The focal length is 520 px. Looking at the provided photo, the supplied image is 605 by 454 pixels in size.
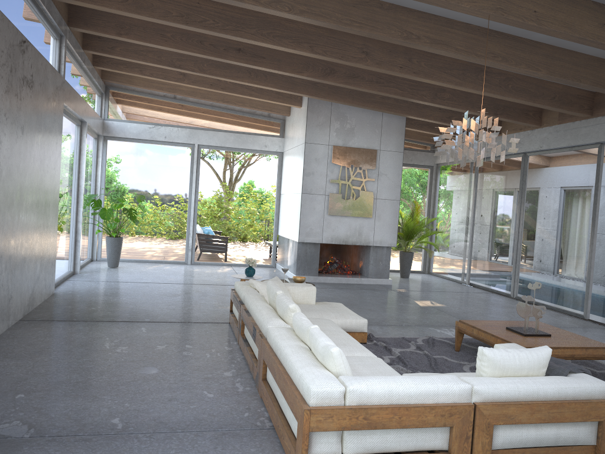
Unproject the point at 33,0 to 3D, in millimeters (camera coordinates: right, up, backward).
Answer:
(-2968, 2499, -5779)

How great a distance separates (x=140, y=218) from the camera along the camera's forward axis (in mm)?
11473

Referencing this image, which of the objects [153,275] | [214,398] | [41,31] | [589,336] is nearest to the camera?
[214,398]

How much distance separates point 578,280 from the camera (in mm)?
8374

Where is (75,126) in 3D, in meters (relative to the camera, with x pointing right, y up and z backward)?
(-3.85, 1.70, -8.91)

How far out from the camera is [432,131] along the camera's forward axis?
11157 mm

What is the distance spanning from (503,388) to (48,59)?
656cm

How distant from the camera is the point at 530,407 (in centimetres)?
300

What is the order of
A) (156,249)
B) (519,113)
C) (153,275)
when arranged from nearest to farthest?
1. (519,113)
2. (153,275)
3. (156,249)

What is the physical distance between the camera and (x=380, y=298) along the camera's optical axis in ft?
29.1

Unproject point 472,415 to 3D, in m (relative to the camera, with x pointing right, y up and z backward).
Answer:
(0.95, -1.05, -2.91)

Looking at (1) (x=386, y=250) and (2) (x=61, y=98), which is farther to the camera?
(1) (x=386, y=250)

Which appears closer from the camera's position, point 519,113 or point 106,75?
point 519,113

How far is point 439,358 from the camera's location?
17.5 feet

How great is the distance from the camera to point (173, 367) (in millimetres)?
4493

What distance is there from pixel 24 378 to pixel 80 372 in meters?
0.40

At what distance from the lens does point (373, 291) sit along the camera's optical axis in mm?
9536

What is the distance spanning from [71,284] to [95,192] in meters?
3.46

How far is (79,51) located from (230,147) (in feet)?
13.7

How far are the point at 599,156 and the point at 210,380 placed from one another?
6.96m

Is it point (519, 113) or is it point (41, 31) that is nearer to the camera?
point (41, 31)

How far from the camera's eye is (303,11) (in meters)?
5.74

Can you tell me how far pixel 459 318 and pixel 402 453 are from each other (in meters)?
4.94
